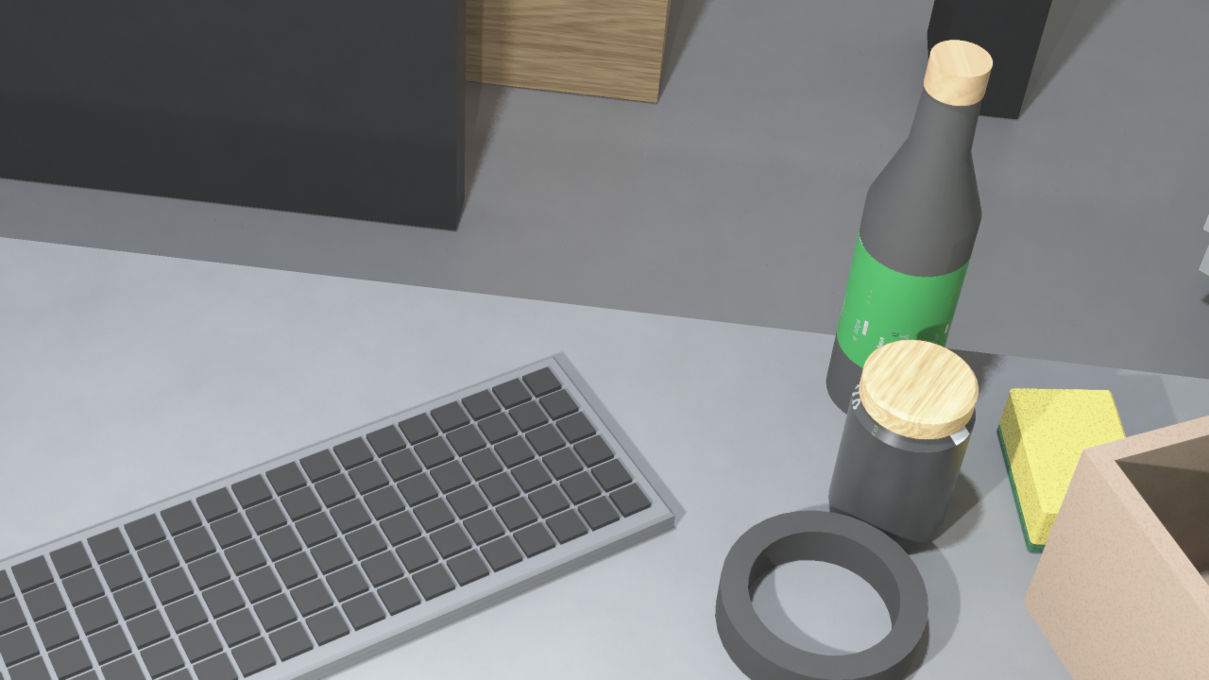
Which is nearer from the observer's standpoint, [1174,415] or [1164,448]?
[1164,448]

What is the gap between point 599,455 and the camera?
3.034ft

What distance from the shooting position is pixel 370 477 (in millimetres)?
904

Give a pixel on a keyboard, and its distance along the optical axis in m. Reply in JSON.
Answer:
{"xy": [336, 545], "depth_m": 0.872}

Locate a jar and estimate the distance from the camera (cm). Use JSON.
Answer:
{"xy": [905, 440], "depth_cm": 85.2}

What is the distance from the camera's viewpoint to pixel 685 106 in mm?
2183

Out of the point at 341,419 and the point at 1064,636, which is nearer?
the point at 1064,636

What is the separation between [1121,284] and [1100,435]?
1.12m

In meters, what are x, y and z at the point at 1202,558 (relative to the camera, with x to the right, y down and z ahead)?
(0.314, 0.115, 0.910)

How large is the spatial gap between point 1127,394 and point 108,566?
57.4 centimetres

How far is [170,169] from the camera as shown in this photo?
1967mm

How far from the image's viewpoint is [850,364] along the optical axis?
0.96 meters

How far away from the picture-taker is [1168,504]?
2.807ft

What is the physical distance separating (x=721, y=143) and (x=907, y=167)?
1275 millimetres

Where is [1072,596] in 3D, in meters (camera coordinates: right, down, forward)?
(0.228, 0.125, 0.847)

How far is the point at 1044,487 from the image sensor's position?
2.964ft

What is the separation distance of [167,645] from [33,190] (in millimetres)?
1294

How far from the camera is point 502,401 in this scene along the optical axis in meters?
0.95

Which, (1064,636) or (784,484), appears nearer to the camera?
(1064,636)
